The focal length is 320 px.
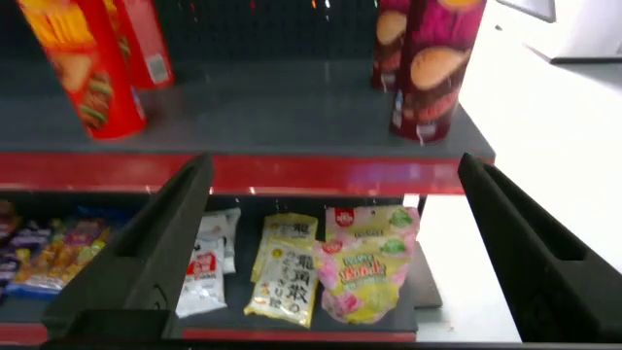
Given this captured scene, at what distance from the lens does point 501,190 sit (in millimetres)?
106

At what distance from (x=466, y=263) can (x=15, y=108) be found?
1550 millimetres

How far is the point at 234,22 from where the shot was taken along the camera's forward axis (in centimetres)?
55.3

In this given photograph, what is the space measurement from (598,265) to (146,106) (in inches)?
18.47

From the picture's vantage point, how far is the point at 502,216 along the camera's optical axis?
0.10 metres

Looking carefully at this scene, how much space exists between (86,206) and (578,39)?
13.821ft

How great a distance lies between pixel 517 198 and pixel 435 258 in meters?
1.47

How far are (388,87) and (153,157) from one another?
0.32 m

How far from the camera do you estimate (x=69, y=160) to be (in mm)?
347

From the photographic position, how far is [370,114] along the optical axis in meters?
0.40

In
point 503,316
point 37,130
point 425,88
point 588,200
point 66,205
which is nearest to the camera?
point 425,88

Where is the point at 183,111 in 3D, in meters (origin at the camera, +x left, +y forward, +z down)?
(0.163, 0.419, -0.083)

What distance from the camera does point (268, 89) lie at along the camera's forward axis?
0.47 m

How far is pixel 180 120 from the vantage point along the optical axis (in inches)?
15.71

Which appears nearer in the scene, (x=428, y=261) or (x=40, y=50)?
(x=40, y=50)

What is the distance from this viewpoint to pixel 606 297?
0.07 metres

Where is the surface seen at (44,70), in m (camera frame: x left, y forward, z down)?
(0.489, 0.594, -0.194)

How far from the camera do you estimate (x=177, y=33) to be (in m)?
0.57

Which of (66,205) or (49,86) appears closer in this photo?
(49,86)

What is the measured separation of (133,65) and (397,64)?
36.7 cm

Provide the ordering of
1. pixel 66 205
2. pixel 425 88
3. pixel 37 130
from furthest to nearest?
1. pixel 66 205
2. pixel 37 130
3. pixel 425 88

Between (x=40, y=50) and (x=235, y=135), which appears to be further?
(x=40, y=50)

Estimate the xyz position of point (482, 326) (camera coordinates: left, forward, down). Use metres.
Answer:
(-0.651, 1.194, 0.565)
